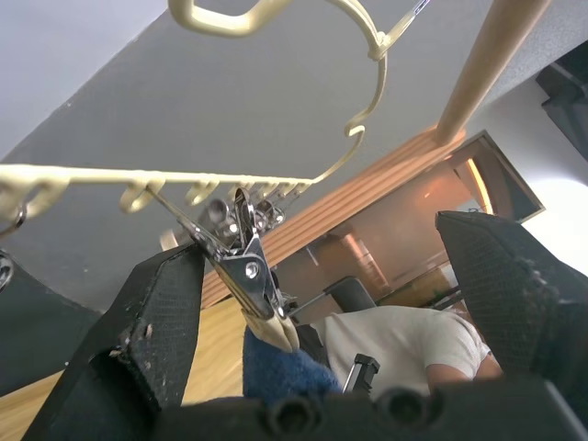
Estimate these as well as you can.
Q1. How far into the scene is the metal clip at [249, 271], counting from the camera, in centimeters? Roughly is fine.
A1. 11 centimeters, roughly.

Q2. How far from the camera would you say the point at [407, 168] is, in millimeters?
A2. It's about 485 millimeters away.

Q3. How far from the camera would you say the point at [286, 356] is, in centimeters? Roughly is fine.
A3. 12 centimeters or so.

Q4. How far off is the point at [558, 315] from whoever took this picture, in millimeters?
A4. Approximately 63 millimeters.

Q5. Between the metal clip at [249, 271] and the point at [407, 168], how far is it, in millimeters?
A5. About 421 millimeters.

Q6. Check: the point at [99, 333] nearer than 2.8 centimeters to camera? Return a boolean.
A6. False

